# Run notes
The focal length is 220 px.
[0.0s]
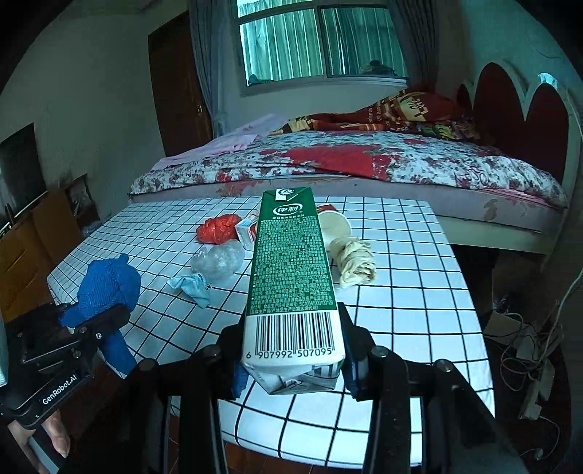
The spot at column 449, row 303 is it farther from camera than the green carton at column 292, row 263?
Yes.
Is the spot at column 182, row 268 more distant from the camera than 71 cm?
No.
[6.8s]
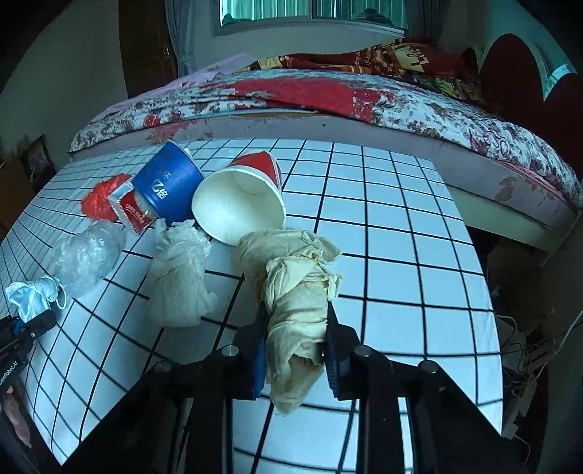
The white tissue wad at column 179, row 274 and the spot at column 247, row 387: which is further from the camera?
white tissue wad at column 179, row 274
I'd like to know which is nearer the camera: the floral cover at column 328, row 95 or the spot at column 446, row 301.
spot at column 446, row 301
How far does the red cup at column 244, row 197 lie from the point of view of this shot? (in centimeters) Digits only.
15.9
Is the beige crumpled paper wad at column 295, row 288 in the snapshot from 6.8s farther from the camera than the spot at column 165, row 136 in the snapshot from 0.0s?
No.
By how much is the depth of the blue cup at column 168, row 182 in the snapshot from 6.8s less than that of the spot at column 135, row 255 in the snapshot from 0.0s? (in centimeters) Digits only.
29.1
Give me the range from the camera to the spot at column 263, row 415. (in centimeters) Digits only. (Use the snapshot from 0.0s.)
17.0
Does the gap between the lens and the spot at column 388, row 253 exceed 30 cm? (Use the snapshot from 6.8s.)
No.
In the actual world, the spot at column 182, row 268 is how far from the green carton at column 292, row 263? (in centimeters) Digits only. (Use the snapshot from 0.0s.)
35.2
